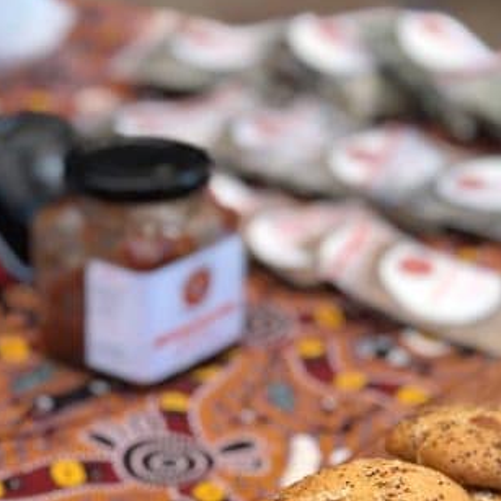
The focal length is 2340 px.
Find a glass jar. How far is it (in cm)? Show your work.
Position in the image: (137, 263)
Endpoints: (131, 139), (144, 384)
Span in the image = sqrt((144 - 131)^2 + (384 - 139)^2) = 245 px
Physical span: about 9.4 cm
Distance = focal length * physical span / span in the image = 2340 * 9.4 / 245 = 89.8 cm
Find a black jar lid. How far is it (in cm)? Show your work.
Position in the image: (137, 170)
Endpoints: (67, 170), (211, 168)
Span in the image = sqrt((211 - 67)^2 + (170 - 168)^2) = 144 px
Physical span: about 5.4 cm
Distance = focal length * physical span / span in the image = 2340 * 5.4 / 144 = 87.8 cm
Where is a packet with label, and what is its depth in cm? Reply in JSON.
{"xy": [425, 286], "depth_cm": 98.2}
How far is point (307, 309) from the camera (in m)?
0.999
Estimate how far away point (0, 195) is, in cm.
97.9
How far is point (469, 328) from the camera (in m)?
0.964
